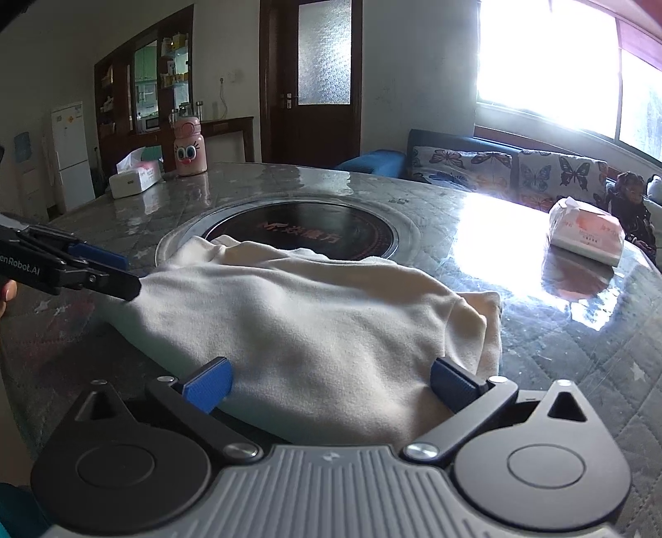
Operator: Estimate, in the real 3D scene, the distance from the spot at (301, 430) to the spot at (144, 119).
Robot: 512 centimeters
Operator: Next, the distance between the spot at (497, 359) and the spot at (168, 165).
Robot: 352 centimeters
Operator: depth of the spot at (497, 359)
Robot: 17 centimeters
Operator: Tell me how far into the scene the spot at (247, 100) sits, measured from the camera.
Robot: 219 centimeters
Operator: Is the spot at (168, 165) nearer than 140 centimeters to the camera or not? Reply YES or NO.
Robot: NO
